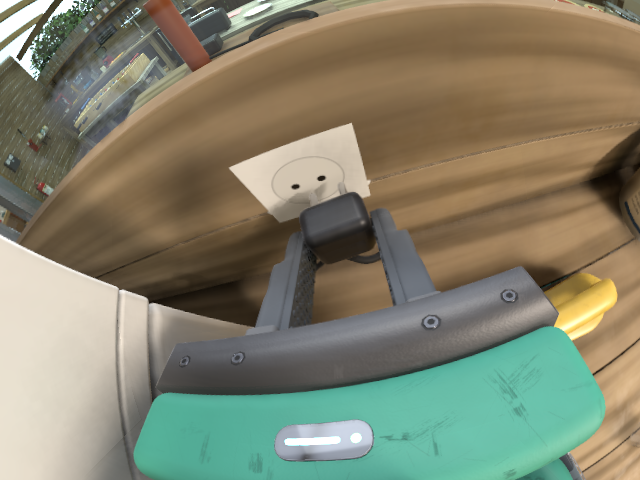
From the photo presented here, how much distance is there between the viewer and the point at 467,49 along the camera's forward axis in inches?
3.73

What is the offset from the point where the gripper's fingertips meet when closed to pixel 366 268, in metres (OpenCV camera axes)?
(0.039, 0.034, 0.136)

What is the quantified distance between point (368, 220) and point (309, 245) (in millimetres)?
32

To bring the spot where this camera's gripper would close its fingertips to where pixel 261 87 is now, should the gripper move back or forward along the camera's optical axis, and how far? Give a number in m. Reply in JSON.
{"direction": "back", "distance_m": 0.044}

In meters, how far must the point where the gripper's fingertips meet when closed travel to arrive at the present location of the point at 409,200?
0.100

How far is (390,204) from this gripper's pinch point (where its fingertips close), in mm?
89

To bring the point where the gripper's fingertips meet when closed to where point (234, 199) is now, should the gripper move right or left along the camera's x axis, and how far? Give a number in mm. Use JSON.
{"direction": "left", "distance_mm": 74}

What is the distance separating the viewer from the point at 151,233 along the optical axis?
0.198m

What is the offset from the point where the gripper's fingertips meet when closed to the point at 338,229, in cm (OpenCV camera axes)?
(-0.4, -0.2, -2.4)

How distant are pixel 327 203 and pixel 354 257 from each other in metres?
0.052

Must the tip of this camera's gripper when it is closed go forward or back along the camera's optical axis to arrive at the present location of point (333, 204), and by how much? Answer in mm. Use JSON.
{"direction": "back", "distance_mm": 19}

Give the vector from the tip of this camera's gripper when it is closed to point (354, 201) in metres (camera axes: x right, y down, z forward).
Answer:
(0.005, -0.016, -0.021)

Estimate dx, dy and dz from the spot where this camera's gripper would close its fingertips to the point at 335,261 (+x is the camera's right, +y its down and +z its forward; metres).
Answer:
(-0.003, 0.016, 0.004)

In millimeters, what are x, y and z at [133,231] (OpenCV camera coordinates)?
(-160, -7, 189)

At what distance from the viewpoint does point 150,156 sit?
128 millimetres

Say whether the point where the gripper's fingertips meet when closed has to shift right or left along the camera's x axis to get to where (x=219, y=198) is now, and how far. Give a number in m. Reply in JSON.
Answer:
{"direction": "left", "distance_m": 0.084}

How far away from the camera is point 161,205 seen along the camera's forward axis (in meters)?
0.169

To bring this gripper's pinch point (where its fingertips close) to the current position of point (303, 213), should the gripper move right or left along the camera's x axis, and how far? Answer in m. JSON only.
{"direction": "left", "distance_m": 0.021}

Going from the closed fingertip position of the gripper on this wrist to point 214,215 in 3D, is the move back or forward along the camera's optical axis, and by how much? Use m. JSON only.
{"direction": "forward", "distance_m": 0.042}

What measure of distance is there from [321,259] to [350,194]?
4.1 cm
